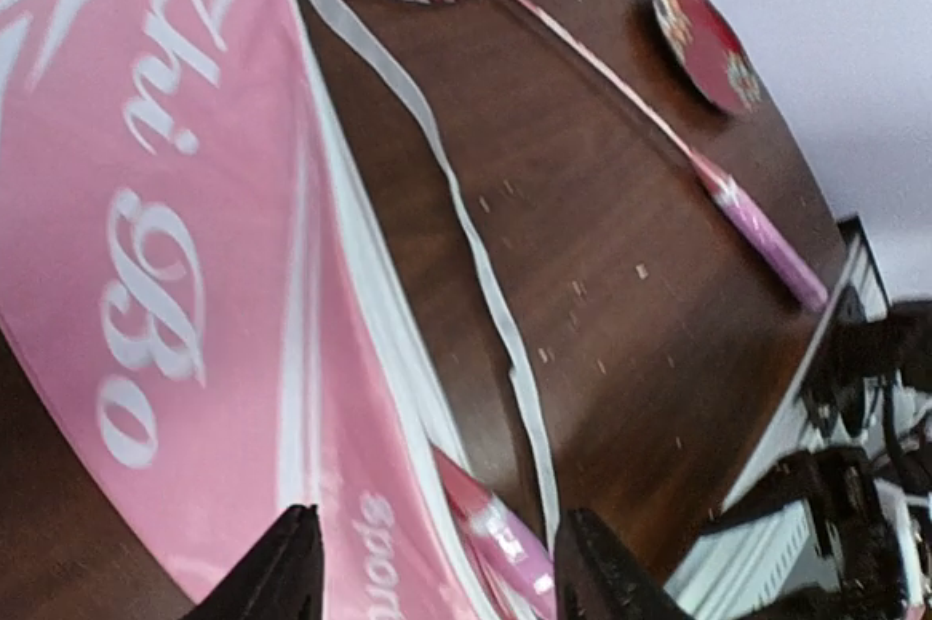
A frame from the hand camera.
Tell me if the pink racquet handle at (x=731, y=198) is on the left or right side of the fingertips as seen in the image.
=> right
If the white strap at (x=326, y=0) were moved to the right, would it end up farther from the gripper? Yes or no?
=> no
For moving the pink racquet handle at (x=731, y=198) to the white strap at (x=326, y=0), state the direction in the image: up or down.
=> up
